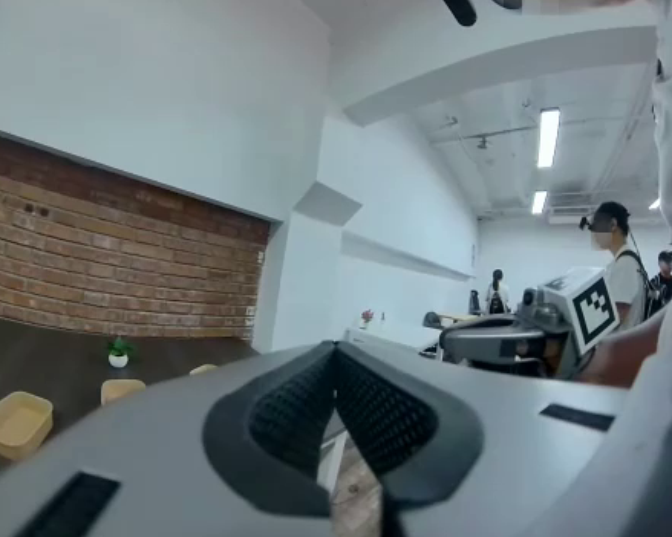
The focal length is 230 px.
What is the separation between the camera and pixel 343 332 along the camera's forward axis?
6.169ft

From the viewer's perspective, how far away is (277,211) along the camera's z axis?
116.7 cm

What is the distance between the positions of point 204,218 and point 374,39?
151.4cm

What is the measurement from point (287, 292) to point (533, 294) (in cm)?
108.4

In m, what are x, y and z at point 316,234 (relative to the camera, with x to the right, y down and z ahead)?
(-0.114, -0.190, 1.303)

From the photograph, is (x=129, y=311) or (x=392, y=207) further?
(x=392, y=207)

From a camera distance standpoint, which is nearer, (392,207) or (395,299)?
(392,207)

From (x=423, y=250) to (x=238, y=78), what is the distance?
2.404 metres

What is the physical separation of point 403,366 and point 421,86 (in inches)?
51.63

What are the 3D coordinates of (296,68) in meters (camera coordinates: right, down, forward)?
(-0.249, -1.256, 1.113)

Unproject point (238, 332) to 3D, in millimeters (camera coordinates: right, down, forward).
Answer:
(-529, 363, 1211)

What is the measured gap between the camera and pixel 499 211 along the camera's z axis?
442.9 centimetres

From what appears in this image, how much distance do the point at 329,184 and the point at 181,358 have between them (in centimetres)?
103.9

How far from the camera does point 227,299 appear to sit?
3.775 ft

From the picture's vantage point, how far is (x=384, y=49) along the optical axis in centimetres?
97.3

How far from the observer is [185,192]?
832 millimetres

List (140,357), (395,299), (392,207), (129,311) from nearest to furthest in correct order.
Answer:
(140,357), (129,311), (392,207), (395,299)

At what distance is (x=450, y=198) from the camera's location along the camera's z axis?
3.420m

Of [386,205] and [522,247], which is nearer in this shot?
[386,205]

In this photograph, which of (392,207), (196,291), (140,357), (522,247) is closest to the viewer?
(140,357)

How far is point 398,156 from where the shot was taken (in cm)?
210.3

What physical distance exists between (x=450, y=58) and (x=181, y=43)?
49.82 inches

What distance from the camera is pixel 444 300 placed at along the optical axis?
12.536 ft
